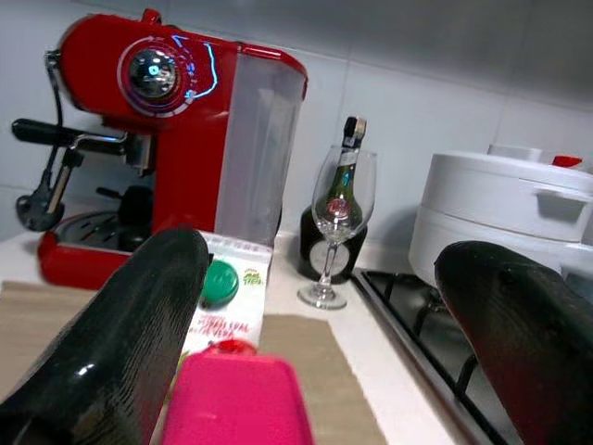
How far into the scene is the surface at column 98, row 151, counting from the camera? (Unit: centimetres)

approximately 44.0 centimetres

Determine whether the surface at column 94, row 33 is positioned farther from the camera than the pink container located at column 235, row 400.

yes

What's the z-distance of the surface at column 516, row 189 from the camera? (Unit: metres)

approximately 0.406 metres

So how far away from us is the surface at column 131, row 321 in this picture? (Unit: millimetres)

approximately 60 millimetres

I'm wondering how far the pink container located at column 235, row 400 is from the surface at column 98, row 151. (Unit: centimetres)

approximately 36.7 centimetres

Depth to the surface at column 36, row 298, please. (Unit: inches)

approximately 14.0 inches

